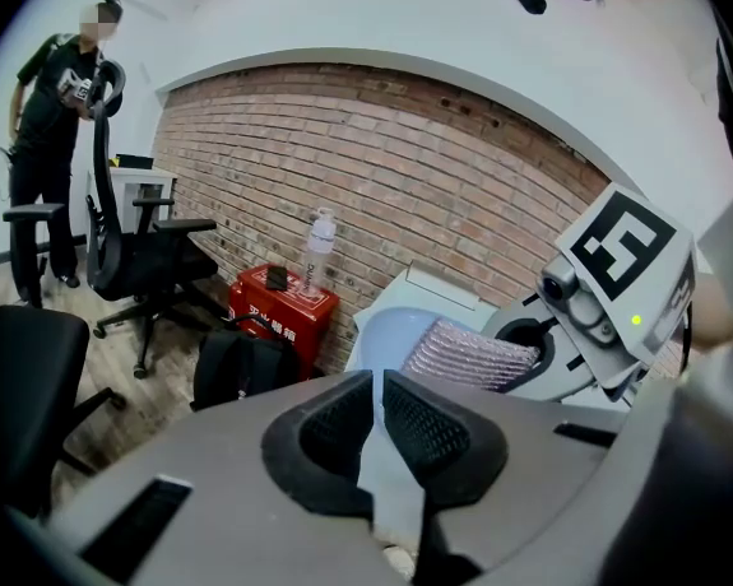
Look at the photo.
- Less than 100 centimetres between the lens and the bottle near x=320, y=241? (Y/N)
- Y
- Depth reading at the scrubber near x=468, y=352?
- 11.4 centimetres
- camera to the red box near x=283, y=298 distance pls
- 64.4 centimetres
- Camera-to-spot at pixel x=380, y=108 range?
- 53.8 centimetres
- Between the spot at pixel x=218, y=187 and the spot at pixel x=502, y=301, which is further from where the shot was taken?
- the spot at pixel x=218, y=187
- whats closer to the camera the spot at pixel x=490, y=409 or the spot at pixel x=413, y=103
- the spot at pixel x=490, y=409
